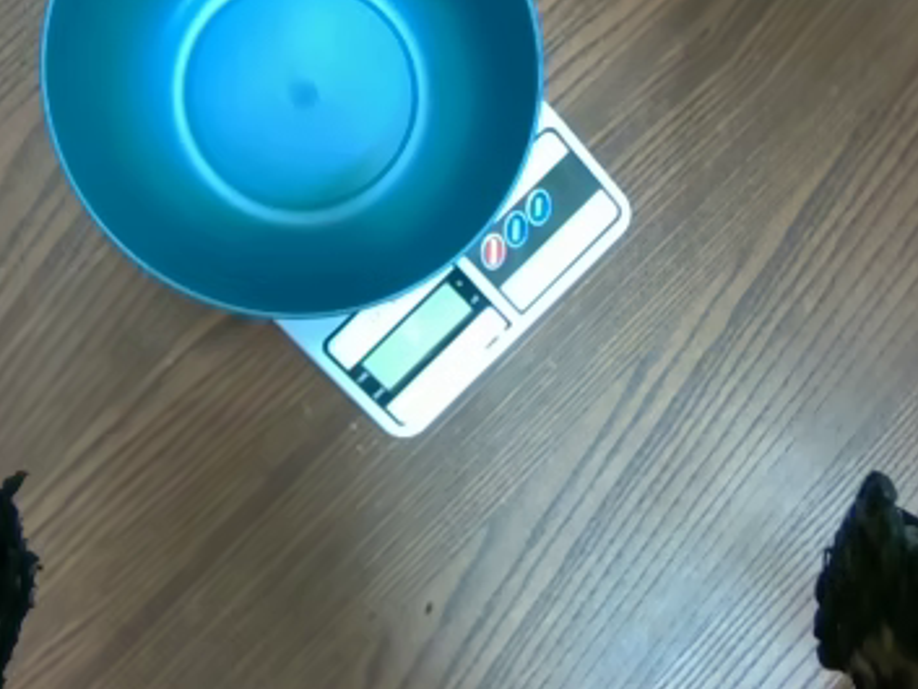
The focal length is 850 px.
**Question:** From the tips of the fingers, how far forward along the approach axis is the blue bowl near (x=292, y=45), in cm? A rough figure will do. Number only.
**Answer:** 27

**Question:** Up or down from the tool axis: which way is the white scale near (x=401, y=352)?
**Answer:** down

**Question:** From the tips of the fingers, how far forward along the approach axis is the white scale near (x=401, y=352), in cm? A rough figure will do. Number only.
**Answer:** 24

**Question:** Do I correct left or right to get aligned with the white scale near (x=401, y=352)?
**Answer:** left

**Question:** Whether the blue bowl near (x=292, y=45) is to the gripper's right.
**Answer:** no

